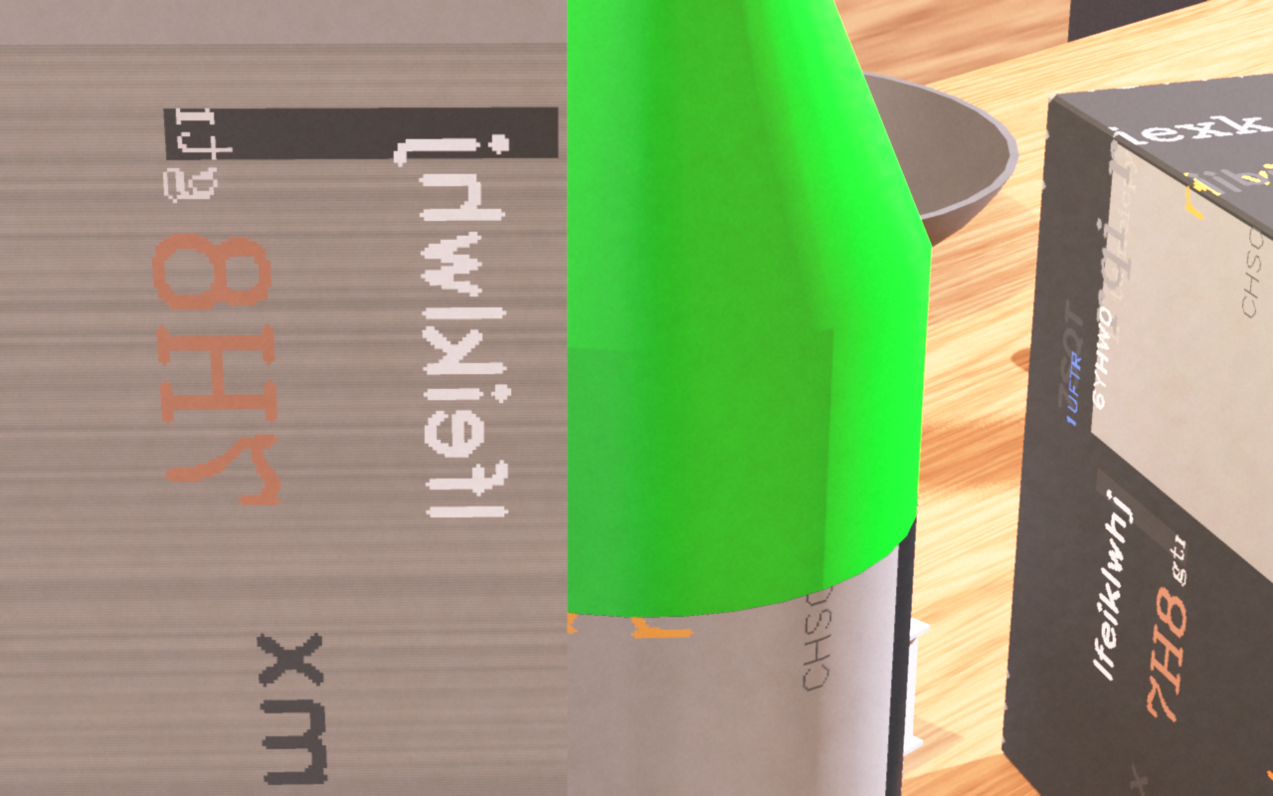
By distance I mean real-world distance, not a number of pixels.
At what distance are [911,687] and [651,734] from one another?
0.259m

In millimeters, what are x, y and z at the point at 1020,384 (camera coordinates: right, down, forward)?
(111, -4, 796)

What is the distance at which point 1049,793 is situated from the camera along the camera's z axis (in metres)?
0.584

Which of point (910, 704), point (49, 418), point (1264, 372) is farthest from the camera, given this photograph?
point (910, 704)

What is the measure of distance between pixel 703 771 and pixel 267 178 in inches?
6.75

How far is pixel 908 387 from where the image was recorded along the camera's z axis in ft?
1.162

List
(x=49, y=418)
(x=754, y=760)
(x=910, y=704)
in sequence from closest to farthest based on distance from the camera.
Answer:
(x=49, y=418) < (x=754, y=760) < (x=910, y=704)

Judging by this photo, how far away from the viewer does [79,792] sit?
0.217m

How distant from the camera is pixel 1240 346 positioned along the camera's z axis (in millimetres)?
487

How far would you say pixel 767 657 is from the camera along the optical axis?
349mm

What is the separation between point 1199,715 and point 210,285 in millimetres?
352

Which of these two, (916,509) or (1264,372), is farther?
(1264,372)

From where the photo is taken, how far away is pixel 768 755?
35.5 cm

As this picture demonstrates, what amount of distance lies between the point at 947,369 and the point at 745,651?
0.466m

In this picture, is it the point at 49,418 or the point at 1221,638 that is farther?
the point at 1221,638

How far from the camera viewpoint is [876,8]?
134.2cm

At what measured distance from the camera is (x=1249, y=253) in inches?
18.91

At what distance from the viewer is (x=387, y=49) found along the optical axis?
194 millimetres

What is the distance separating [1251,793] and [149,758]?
12.86 inches

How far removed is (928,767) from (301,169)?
1.387ft

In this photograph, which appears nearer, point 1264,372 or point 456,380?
point 456,380

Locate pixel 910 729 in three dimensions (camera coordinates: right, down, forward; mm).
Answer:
(60, 73, 606)

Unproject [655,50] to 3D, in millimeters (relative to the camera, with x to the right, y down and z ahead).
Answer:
(2, -42, 329)
